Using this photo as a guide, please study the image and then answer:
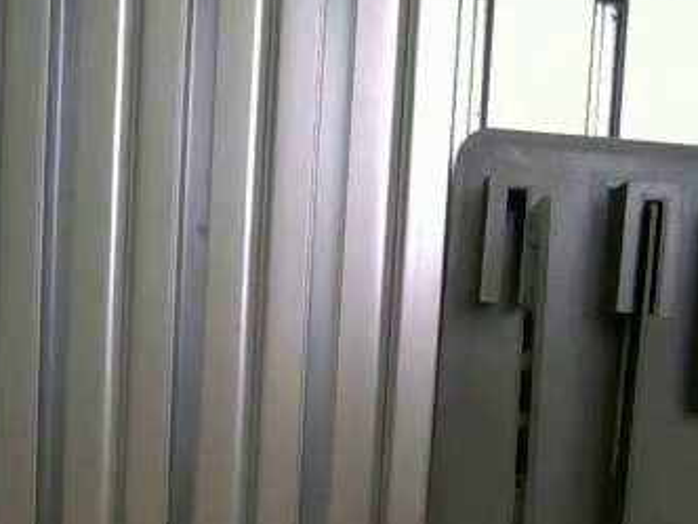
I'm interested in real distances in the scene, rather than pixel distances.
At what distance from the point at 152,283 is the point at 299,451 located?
66mm

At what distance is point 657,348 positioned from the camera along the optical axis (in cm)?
22.6

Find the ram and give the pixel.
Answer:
[522, 432]

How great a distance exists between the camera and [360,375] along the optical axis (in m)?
0.245

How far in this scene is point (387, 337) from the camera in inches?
9.70

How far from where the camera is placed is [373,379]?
0.803 ft

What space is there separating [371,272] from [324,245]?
16 mm

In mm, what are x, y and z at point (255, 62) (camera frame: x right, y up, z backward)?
(-27, 58, -253)

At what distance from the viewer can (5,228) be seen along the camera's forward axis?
0.849ft

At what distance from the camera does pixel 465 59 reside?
24.7 cm

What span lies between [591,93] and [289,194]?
94mm

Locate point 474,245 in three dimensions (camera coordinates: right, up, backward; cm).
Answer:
(3.6, 0.5, -23.6)

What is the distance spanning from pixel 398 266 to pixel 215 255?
2.12 inches

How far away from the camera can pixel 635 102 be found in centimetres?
23.9

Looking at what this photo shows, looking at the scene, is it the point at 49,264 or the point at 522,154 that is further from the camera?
the point at 49,264

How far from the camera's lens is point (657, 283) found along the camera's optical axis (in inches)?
8.20
